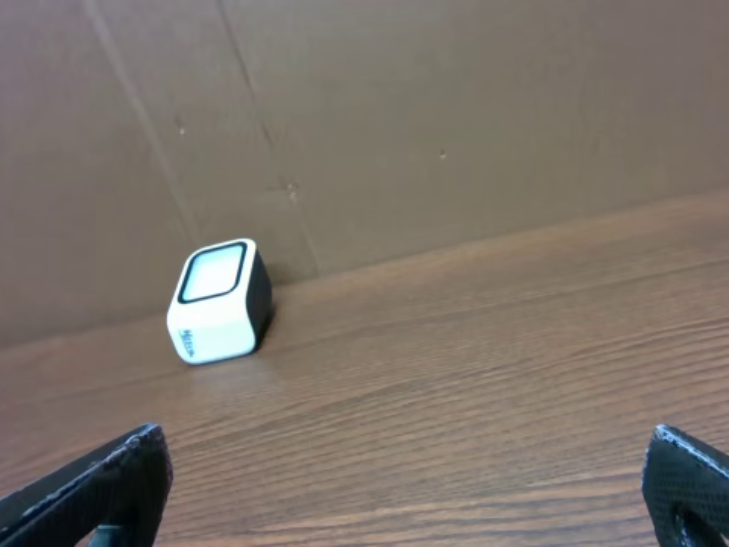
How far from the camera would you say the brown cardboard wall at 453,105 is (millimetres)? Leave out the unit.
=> 563
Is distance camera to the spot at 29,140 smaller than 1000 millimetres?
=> yep
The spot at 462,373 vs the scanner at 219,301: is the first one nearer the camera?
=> yep
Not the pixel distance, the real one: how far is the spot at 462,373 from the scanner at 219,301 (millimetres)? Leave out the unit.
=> 266
